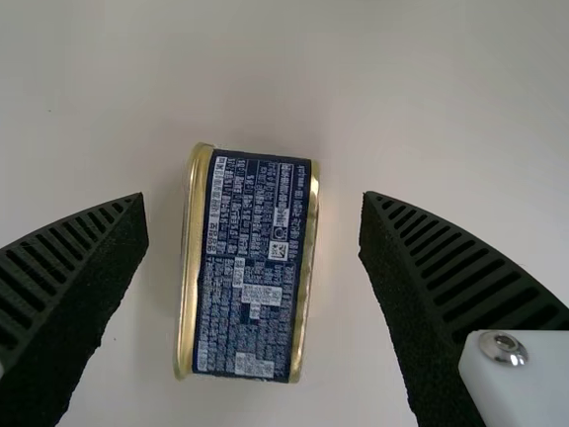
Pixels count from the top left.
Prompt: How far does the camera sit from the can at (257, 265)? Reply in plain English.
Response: From the viewpoint of this photo, the can at (257, 265) is 14.9 cm away.

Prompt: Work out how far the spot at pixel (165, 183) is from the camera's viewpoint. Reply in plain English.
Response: In camera coordinates, the spot at pixel (165, 183) has a depth of 19.7 cm.

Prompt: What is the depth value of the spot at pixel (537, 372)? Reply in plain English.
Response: The distance from the camera to the spot at pixel (537, 372) is 6.4 cm.

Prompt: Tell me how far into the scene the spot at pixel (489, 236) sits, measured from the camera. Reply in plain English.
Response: The z-distance from the camera to the spot at pixel (489, 236) is 19.5 cm.

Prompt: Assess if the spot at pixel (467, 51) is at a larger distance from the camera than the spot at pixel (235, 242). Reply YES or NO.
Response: YES.

